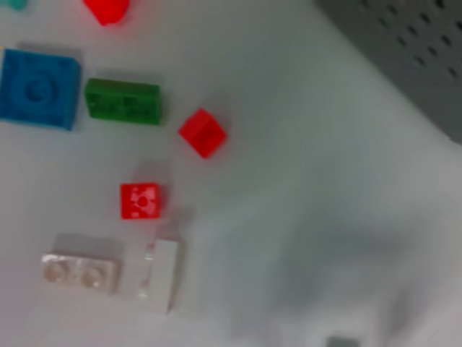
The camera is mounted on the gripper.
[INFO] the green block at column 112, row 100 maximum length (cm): 3.3
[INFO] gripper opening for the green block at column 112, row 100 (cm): 1.7
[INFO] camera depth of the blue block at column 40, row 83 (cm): 19.6
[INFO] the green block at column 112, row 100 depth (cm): 19.6
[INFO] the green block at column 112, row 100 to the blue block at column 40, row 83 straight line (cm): 3.3
